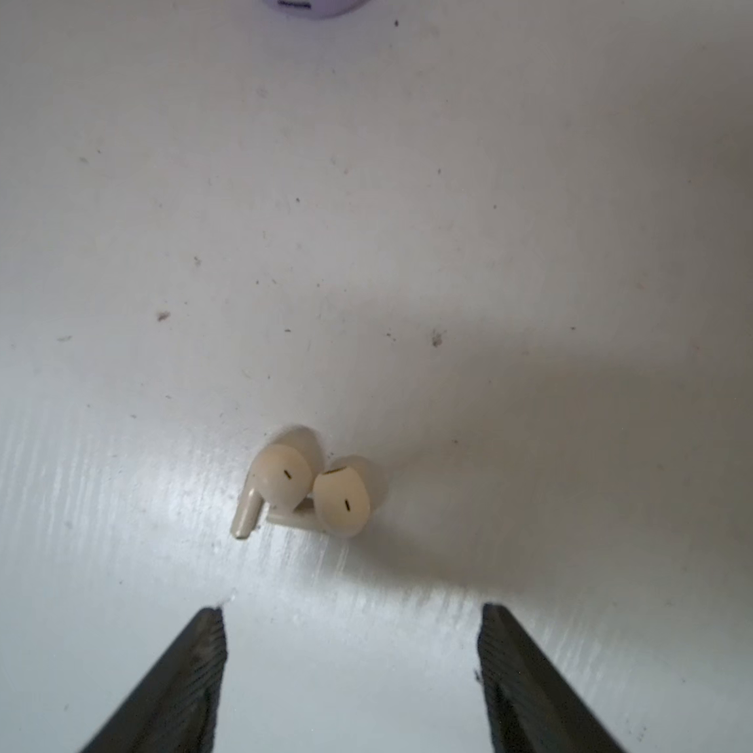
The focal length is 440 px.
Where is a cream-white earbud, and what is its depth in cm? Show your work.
Position in the image: (285, 465)
Edge pixels: (248, 474), (306, 496)
Span in pixels = √((306 - 248)² + (496 - 474)²) = 62 px
True span ≈ 1.7 cm
Depth = focal length · true span / span in pixels = 440 · 1.7 / 62 = 12.1 cm
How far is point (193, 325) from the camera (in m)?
0.129
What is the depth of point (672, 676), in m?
0.123
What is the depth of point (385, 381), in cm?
12.5
